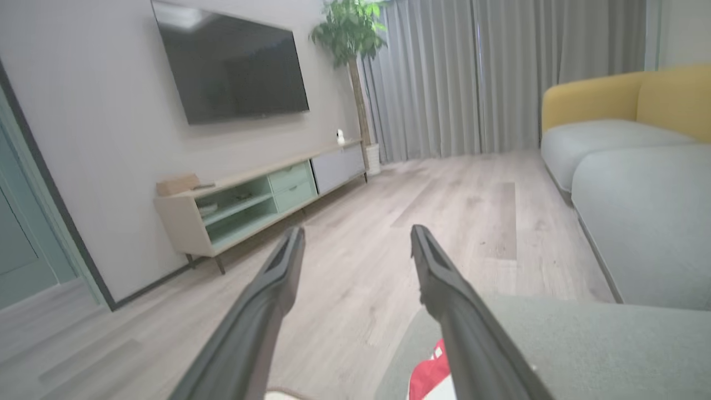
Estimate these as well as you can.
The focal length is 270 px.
**Question:** Farther one, pixel (x=301, y=213) or pixel (x=245, y=148)?
**Answer:** pixel (x=301, y=213)

**Question:** Farther one, pixel (x=641, y=121) or pixel (x=591, y=263)?
**Answer:** pixel (x=641, y=121)

**Question:** Farther one, pixel (x=79, y=143) or pixel (x=351, y=221)?
**Answer:** pixel (x=351, y=221)

**Question:** Based on this photo, what's the distance between pixel (x=301, y=213) and pixel (x=591, y=263) (m)?
**Answer:** 2.04

